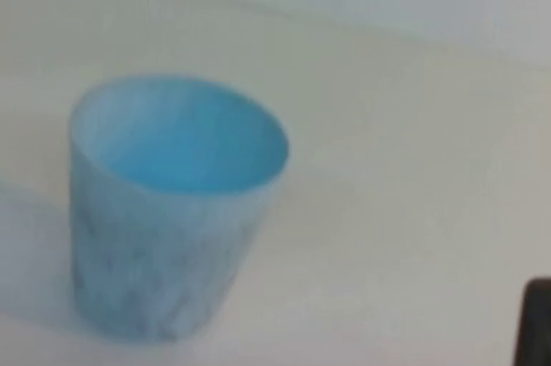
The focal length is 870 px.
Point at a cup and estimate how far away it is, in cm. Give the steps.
Position in the image: (178, 157)
Edge pixels: (179, 76), (179, 338)
Apparent span = 338 − 76 = 262 px
Real span ≈ 10.1 cm
Distance from the camera = focal length × real span / apparent span = 870 × 10.1 / 262 = 33.5 cm
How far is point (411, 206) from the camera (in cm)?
44.4
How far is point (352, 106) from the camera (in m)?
0.52
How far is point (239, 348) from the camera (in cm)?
34.0
